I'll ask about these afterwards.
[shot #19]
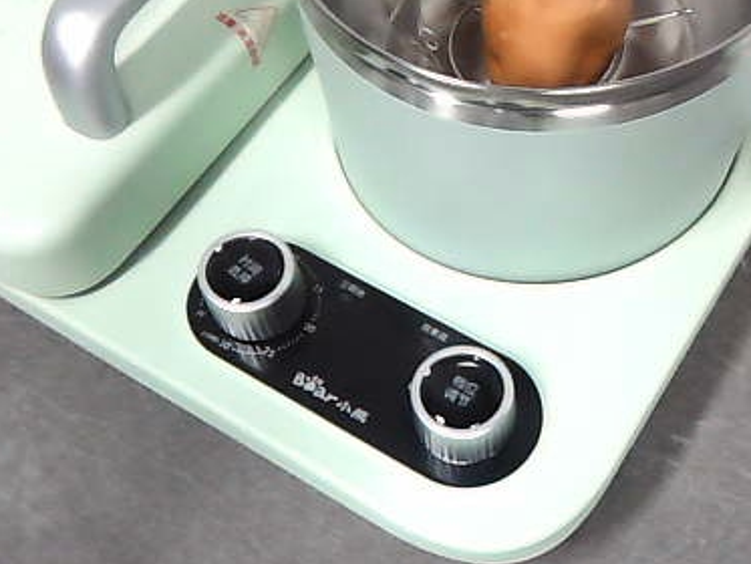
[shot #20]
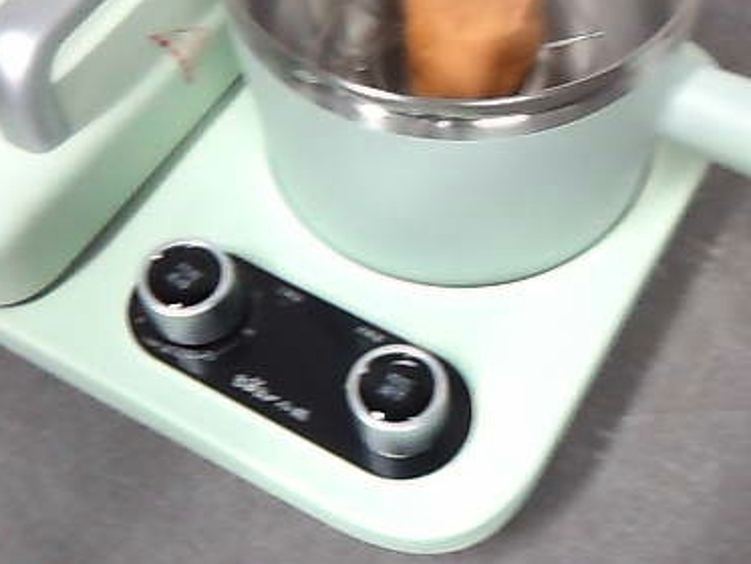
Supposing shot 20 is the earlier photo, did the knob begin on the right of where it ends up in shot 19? No.
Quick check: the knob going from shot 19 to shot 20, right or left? Left.
